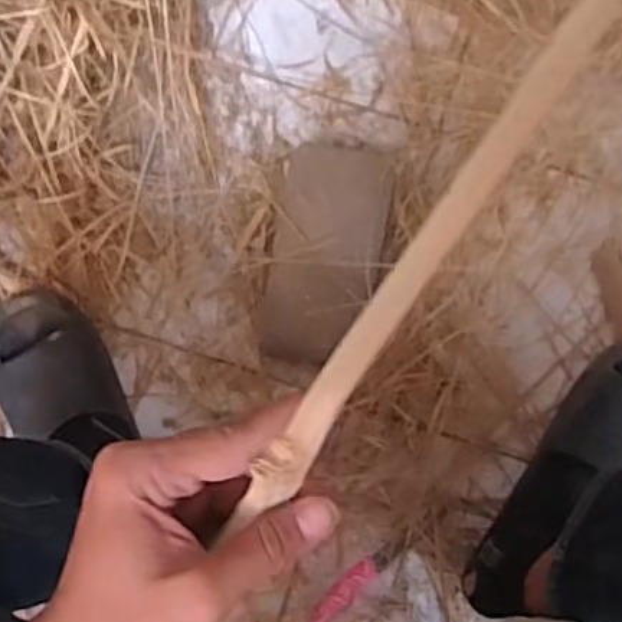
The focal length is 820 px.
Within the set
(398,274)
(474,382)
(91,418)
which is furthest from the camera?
(474,382)

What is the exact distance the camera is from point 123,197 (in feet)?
2.83

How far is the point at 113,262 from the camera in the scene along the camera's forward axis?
862mm

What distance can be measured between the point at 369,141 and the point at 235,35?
0.18 meters

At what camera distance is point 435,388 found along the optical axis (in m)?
0.83

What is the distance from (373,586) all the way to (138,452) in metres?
0.58

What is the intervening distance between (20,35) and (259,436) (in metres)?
0.60

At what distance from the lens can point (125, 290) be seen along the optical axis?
86.5 centimetres

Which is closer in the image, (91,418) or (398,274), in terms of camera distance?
(398,274)

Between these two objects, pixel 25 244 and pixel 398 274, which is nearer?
pixel 398 274

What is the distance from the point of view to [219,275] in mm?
872

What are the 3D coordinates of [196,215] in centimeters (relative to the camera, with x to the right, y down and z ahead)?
(-12.1, -9.8, 87.3)

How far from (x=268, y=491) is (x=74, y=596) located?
8.8cm

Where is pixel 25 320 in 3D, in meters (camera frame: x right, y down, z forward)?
(-0.286, 0.011, 0.812)

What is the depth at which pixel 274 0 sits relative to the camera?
90.5 centimetres

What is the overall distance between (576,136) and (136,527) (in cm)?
71.4

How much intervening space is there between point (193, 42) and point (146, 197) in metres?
0.17

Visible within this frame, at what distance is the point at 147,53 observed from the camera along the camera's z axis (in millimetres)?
847

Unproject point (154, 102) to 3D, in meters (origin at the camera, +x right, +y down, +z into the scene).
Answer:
(-0.161, -0.210, 0.863)

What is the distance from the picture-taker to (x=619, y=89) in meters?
0.87

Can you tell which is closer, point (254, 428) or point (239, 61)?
point (254, 428)

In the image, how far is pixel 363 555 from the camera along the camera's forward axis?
2.727 ft

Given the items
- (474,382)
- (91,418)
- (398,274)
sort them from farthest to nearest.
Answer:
1. (474,382)
2. (91,418)
3. (398,274)
